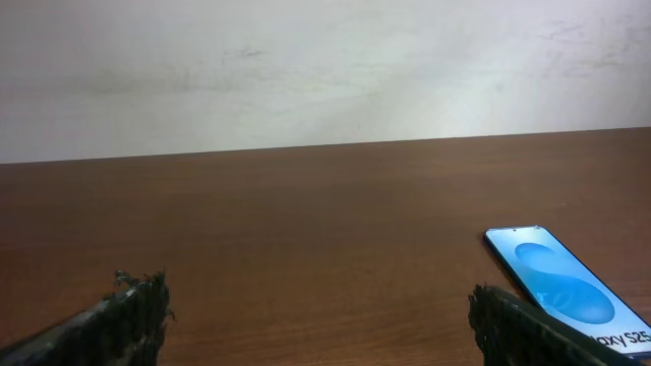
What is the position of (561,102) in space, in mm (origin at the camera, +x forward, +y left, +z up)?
(641, -462, 161)

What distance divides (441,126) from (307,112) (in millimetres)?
262

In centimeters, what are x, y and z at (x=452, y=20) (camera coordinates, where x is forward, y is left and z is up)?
(54.8, -21.0, 27.3)

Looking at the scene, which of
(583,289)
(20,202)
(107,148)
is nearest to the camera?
(583,289)

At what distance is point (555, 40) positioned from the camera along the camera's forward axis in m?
0.582

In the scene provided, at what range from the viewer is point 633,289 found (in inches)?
12.46

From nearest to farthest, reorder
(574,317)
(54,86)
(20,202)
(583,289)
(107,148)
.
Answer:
(574,317) → (583,289) → (20,202) → (54,86) → (107,148)

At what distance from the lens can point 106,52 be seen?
0.512 metres

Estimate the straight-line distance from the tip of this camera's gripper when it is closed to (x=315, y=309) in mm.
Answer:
223

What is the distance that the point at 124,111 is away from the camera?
1.822 feet

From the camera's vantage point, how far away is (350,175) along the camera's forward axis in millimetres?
527

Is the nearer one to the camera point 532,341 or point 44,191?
point 532,341

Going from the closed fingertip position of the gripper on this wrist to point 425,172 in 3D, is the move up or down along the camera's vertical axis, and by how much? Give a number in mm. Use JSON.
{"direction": "up", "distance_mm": 52}

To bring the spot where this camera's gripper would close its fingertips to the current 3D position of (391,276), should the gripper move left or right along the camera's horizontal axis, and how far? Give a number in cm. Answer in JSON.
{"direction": "right", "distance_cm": 6.7}

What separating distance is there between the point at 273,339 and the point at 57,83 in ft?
1.786

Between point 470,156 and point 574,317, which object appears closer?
point 574,317

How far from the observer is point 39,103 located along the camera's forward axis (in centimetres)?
53.4

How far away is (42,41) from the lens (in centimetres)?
49.5

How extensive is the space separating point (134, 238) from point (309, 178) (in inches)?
9.85

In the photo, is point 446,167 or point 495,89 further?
point 495,89

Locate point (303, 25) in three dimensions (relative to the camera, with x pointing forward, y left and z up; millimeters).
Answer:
(526, 37, 253)

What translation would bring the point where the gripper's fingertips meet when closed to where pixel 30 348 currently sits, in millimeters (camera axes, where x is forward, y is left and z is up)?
(-36, 53, 4)

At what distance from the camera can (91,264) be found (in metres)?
0.356

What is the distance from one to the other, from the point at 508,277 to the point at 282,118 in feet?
1.403

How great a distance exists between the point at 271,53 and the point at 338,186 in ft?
0.811

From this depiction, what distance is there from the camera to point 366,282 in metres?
0.330

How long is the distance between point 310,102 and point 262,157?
12.9 centimetres
